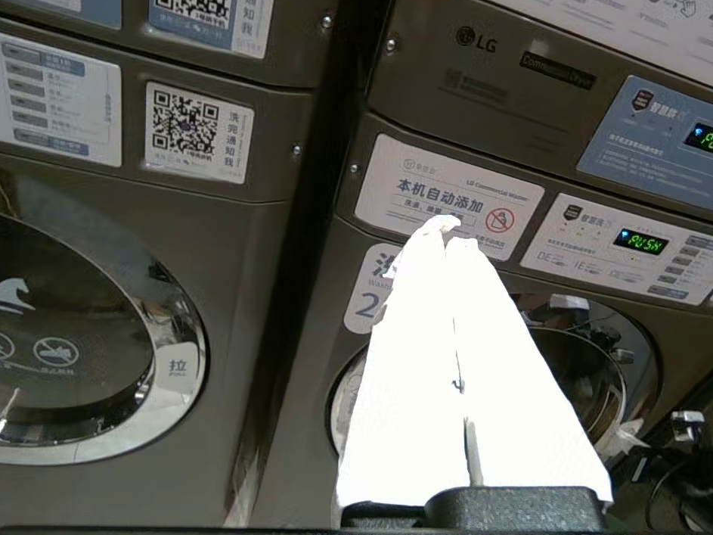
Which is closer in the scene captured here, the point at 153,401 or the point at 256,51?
the point at 256,51

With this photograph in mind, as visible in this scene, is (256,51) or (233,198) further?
(233,198)

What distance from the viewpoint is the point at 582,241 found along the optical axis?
552 millimetres

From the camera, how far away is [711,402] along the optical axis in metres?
0.776

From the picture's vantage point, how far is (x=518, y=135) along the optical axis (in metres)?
0.480

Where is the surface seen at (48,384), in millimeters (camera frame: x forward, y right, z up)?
(778, -466, -179)

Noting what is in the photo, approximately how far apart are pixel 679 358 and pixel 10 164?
0.906m

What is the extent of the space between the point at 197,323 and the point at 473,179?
42.2cm

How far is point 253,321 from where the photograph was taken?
0.711m

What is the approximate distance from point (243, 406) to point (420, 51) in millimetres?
645

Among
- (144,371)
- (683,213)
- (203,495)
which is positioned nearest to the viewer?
(683,213)

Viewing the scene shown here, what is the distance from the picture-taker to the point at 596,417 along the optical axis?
79.6 cm

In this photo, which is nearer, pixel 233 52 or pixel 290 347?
pixel 233 52

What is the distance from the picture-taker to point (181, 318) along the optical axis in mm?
683

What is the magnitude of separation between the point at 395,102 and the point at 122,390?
0.615m

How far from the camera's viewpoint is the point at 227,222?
1.912 ft

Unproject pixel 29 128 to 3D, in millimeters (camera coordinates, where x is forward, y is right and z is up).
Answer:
(504, -318, 136)

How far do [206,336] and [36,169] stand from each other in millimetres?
292

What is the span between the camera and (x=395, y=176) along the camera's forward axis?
525 mm

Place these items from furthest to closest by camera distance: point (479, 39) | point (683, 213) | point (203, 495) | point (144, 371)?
point (203, 495), point (144, 371), point (683, 213), point (479, 39)

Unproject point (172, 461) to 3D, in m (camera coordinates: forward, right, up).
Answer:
(0.902, -0.328, -0.350)

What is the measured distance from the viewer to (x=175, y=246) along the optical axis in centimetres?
60.3

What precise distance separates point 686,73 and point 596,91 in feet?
0.280
